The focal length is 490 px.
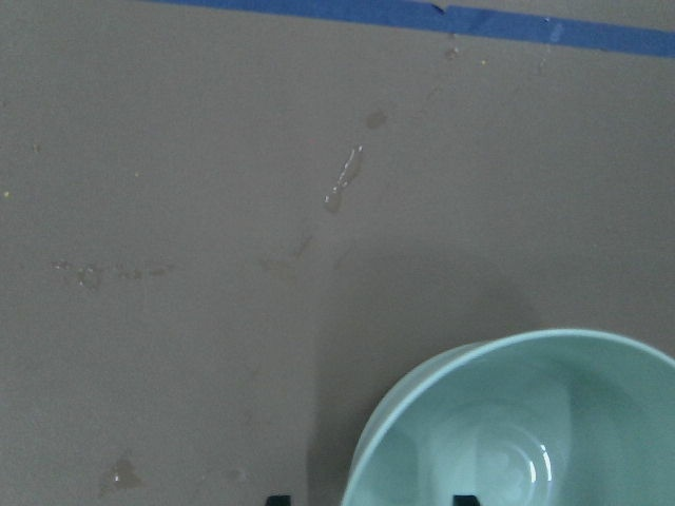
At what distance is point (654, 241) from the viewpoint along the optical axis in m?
0.183

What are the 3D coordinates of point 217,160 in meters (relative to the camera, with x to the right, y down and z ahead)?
(-0.040, -0.032, 0.165)

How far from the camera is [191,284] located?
0.538ft

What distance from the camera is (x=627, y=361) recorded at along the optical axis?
15.3 centimetres

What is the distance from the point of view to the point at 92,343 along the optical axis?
0.526 ft

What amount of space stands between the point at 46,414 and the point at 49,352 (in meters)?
0.020

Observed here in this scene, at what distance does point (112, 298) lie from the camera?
0.528 ft

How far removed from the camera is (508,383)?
0.543ft

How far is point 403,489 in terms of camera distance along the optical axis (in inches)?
6.37

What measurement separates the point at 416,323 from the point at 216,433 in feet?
0.254

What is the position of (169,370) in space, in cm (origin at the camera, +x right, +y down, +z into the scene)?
(-5.6, 3.8, 16.3)

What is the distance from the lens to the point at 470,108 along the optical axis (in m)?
0.175

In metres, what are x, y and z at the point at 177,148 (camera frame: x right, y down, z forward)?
(-0.053, -0.036, 0.164)

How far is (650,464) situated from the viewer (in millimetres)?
153

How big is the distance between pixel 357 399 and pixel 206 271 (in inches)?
2.66

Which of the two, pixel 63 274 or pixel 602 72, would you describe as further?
pixel 602 72

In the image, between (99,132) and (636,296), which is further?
(636,296)

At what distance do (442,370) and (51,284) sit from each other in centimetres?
12.9

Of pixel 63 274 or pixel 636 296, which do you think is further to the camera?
pixel 636 296

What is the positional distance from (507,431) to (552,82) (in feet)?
0.412

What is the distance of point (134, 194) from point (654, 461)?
0.187 m
